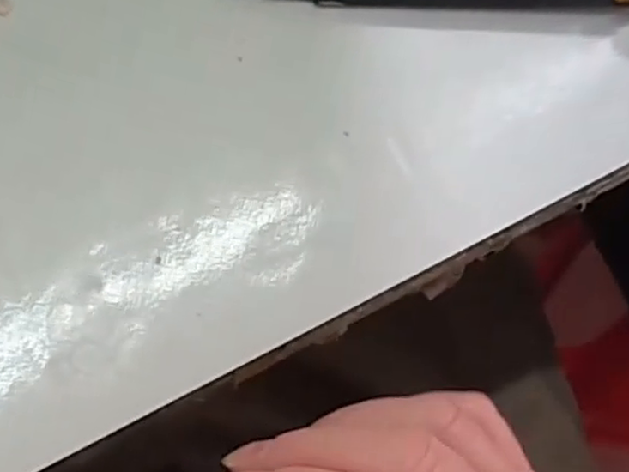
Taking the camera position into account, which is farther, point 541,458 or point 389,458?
point 541,458

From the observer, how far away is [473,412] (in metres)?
0.192

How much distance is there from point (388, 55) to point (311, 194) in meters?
0.056

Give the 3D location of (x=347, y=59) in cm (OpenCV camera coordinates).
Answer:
(1.2, -6.3, 24.5)

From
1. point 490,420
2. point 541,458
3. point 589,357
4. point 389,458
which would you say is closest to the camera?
point 389,458

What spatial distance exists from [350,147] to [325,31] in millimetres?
42

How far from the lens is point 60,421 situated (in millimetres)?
203

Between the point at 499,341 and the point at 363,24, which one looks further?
the point at 499,341

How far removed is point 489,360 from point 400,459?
0.301m

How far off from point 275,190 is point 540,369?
0.284 m

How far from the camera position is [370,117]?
0.813ft

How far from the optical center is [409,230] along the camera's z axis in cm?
24.4

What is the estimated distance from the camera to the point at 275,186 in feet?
0.810

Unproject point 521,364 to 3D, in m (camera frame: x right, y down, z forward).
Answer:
(0.136, 0.085, 0.451)

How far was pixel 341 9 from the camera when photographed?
24.1 centimetres

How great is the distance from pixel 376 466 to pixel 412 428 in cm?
1.5

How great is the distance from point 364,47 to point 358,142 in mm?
33

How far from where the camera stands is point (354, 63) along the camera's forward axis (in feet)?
0.806

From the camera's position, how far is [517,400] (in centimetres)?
43.6

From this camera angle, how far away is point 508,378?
0.444 meters

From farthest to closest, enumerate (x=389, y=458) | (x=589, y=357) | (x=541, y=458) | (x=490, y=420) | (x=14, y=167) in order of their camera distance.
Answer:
(x=589, y=357) > (x=541, y=458) > (x=14, y=167) > (x=490, y=420) > (x=389, y=458)

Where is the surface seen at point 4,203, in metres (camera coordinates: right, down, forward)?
(-0.100, -0.010, 0.219)

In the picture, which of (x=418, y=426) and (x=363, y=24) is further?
(x=363, y=24)
